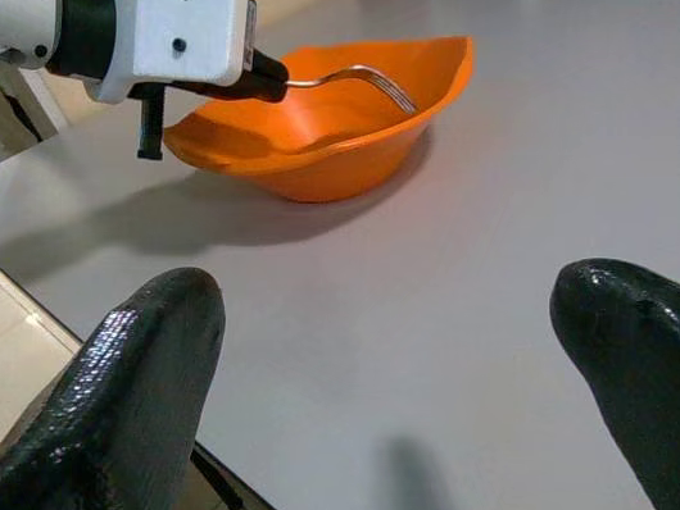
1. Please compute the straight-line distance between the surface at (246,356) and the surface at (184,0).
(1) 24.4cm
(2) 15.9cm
(2)
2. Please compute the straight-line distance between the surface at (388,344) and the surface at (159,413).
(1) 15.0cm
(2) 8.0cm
(1)
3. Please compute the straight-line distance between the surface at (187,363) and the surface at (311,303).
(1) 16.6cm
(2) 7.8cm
(1)
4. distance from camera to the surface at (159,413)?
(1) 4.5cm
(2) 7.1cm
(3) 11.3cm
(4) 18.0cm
(2)
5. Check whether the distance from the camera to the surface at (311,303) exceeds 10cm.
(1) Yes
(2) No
(1)
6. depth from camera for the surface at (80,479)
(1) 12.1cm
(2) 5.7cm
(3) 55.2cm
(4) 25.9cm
(2)
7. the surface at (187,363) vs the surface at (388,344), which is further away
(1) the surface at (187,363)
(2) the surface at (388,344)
(2)
